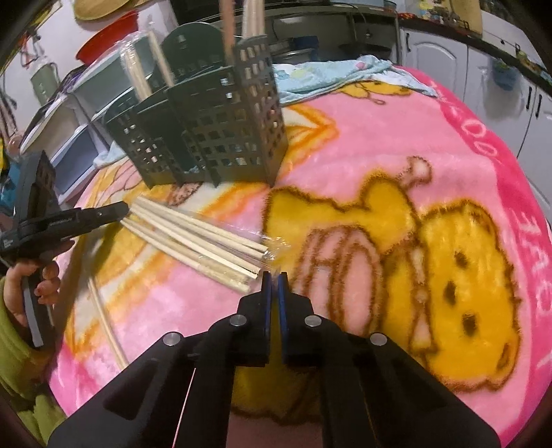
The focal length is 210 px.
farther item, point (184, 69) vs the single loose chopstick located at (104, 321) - Point (184, 69)
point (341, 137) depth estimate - 8 in
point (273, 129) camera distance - 7 in
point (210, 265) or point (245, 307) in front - Point (245, 307)
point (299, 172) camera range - 7 in
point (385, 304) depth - 4 in
